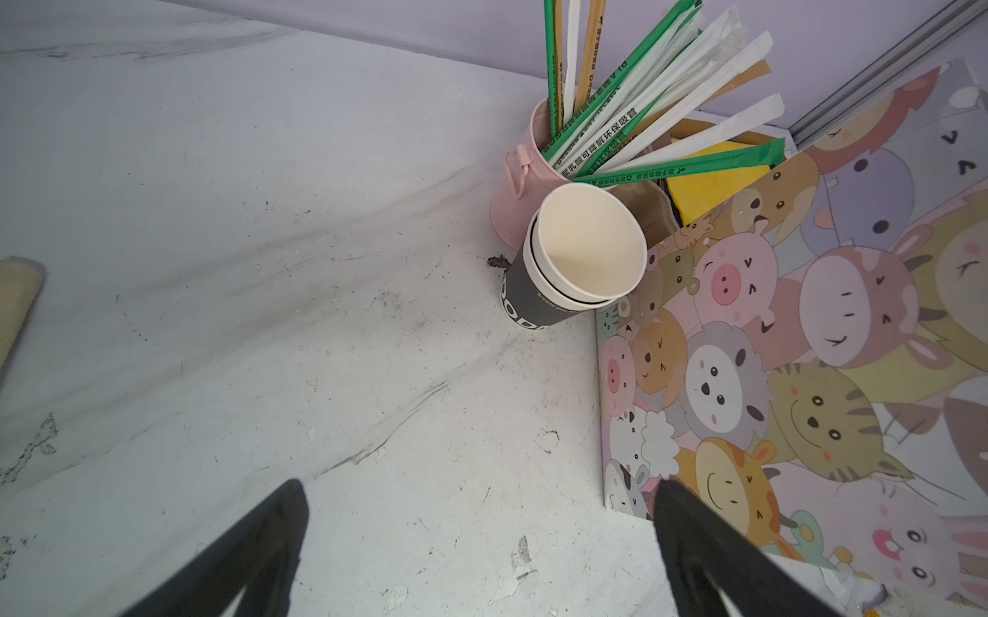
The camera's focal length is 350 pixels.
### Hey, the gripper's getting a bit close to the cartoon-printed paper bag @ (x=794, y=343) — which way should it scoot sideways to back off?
left

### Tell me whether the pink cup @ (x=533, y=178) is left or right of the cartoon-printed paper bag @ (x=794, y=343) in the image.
left

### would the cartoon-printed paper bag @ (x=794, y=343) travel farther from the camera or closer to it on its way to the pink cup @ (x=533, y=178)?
farther

